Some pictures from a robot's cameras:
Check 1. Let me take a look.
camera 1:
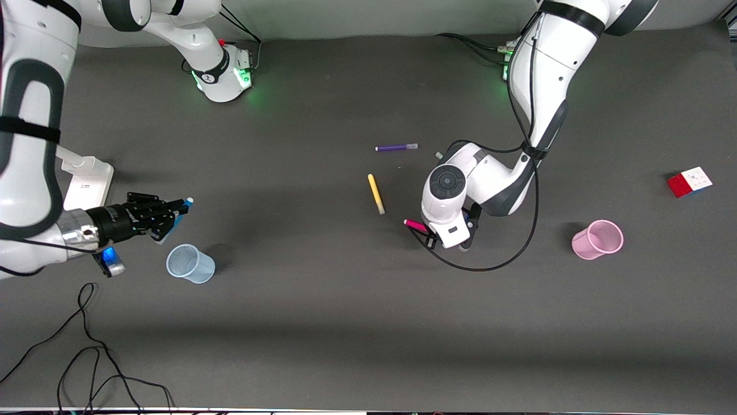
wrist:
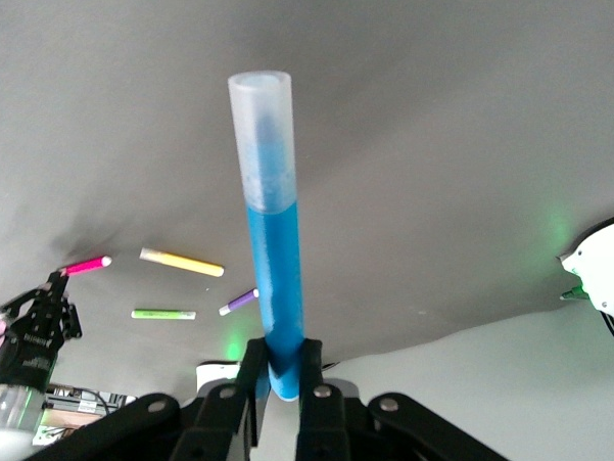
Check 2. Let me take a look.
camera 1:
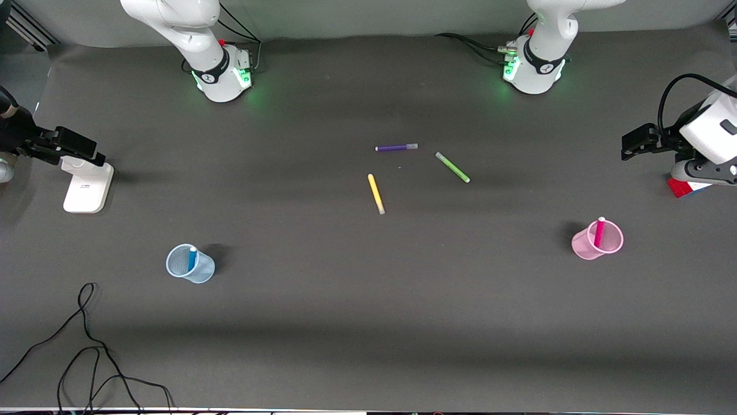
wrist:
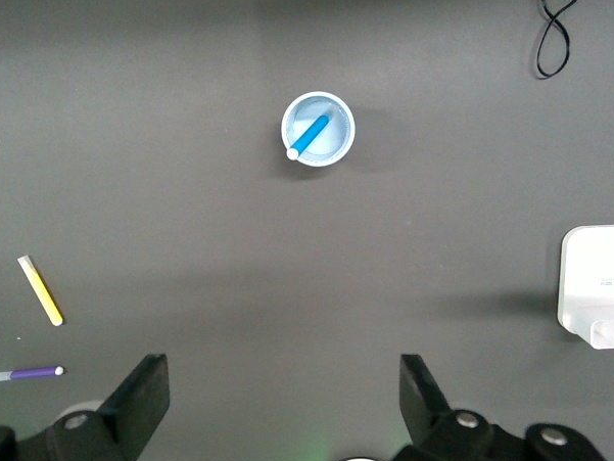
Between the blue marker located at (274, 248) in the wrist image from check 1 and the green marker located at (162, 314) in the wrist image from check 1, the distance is 790 millimetres.
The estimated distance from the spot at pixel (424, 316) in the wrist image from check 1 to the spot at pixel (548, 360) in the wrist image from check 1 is 238 millimetres.
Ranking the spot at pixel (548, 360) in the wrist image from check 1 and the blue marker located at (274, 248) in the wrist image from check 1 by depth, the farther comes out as the spot at pixel (548, 360) in the wrist image from check 1.
